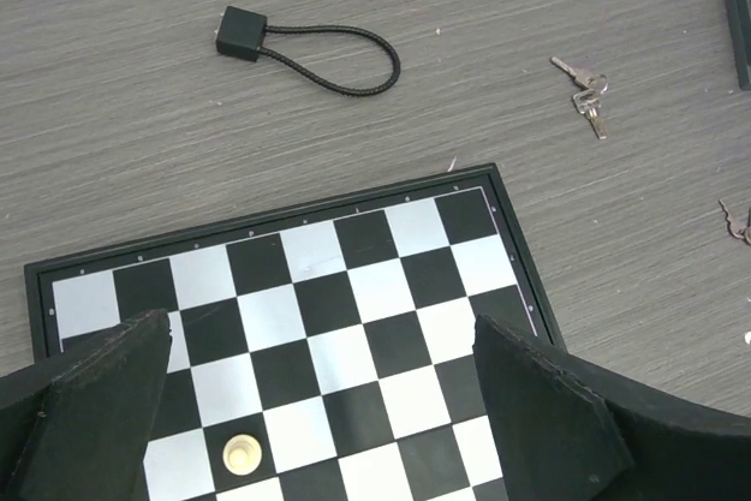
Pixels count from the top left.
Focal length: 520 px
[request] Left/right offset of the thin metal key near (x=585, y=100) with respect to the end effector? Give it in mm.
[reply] Probably 208 mm right.
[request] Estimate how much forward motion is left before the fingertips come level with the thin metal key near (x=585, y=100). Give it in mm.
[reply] The thin metal key near (x=585, y=100): 277 mm.
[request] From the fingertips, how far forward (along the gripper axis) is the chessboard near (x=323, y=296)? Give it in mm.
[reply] Something like 111 mm.
